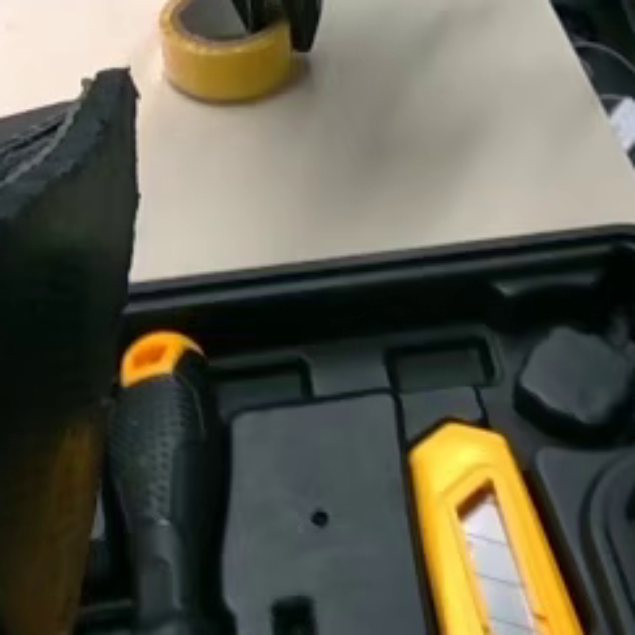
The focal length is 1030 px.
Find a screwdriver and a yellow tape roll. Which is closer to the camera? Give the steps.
Screwdriver: at (171, 448), depth ~ 24.0 cm
Yellow tape roll: at (218, 61), depth ~ 36.8 cm
Comparison: 24.0 < 36.8
Closer: screwdriver
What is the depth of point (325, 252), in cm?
31.8
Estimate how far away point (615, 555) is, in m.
0.224
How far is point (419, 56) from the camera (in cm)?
40.5
